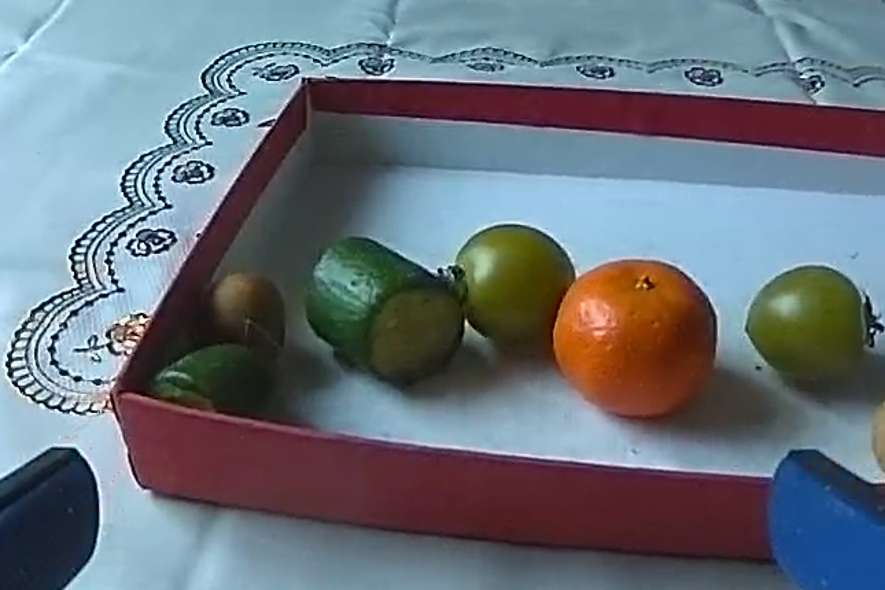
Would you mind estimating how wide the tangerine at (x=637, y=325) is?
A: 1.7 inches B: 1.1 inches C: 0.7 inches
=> A
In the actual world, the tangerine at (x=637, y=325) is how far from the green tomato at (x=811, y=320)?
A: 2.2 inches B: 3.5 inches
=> A
